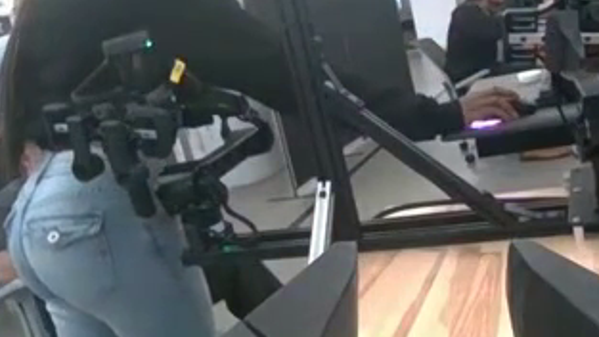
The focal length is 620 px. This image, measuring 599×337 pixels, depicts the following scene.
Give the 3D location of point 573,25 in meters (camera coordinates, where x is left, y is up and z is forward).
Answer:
(-0.254, 0.132, 0.548)

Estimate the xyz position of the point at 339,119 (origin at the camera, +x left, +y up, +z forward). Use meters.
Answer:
(-0.056, 0.065, 0.830)

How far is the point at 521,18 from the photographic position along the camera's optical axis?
0.589 metres

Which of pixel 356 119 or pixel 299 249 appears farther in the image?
pixel 299 249

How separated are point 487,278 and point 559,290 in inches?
25.17

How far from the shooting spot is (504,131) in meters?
1.079

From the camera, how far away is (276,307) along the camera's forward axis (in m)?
0.079

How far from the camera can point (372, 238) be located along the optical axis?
2.823 ft

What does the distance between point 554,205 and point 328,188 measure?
300mm

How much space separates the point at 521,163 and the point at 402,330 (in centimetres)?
61.5

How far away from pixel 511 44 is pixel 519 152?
20.92 inches

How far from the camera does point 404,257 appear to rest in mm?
800

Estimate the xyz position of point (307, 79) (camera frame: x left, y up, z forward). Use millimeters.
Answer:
(-12, 115, 808)

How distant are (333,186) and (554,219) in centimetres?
28.9

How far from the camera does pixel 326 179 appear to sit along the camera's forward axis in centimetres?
84.3

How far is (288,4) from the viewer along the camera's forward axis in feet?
2.575

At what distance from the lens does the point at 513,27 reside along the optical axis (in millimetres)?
593

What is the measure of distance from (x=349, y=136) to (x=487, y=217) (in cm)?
21.1

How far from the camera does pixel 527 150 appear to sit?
1.085 meters
